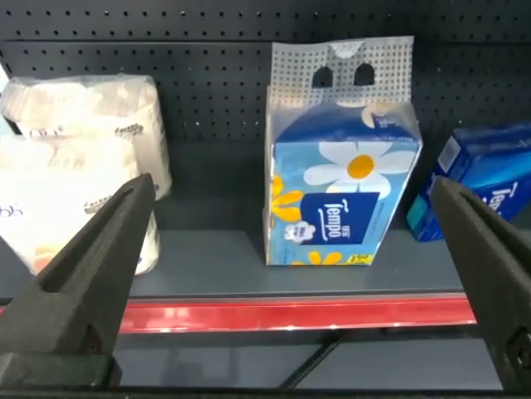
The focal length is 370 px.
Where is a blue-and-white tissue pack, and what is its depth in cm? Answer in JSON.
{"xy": [344, 142], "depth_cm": 31.8}
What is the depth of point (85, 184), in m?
0.342
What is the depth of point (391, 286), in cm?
44.6
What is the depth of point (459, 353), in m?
0.790
